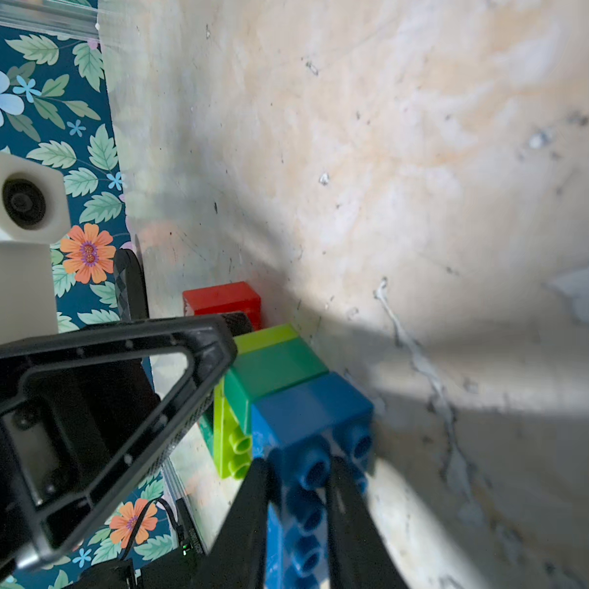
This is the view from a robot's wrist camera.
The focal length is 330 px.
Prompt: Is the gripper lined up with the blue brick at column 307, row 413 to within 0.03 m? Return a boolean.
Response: True

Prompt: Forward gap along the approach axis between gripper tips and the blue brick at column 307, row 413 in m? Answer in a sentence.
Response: Counting only the direction the gripper points, the blue brick at column 307, row 413 is ahead of the jaw tips by 0.007 m.

